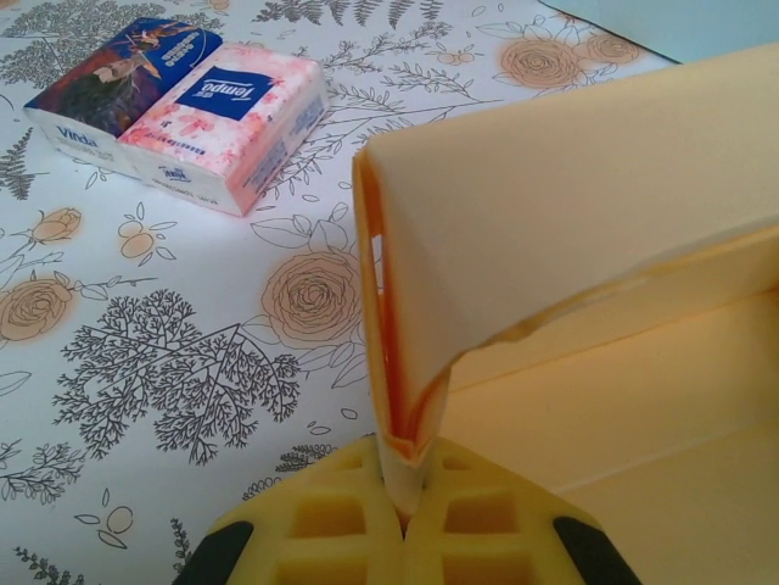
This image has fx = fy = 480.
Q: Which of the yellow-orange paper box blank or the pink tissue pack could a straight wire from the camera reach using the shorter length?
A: the yellow-orange paper box blank
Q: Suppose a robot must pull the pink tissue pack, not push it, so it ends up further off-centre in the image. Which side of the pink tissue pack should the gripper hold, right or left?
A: left
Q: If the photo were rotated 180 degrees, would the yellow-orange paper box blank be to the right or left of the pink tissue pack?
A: left
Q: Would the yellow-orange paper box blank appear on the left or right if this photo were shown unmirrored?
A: right
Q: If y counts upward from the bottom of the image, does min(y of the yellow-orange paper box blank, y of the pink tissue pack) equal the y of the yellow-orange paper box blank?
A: yes
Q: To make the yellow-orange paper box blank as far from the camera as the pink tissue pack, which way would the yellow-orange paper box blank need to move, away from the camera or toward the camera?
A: away from the camera
